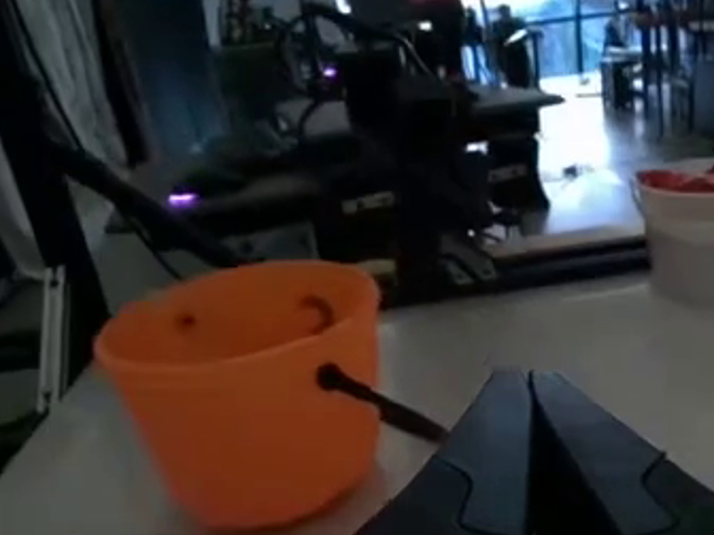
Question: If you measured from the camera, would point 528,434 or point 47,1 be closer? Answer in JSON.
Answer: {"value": "point 528,434"}

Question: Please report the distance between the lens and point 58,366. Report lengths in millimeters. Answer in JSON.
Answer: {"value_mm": 707}

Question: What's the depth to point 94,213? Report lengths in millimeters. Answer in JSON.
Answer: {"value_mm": 809}

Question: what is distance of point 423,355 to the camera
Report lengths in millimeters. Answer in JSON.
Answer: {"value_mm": 648}

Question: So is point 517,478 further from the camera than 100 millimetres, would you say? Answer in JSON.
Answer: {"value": false}

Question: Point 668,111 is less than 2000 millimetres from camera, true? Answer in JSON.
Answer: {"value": false}

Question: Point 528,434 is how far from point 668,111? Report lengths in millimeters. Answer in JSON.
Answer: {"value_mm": 5687}

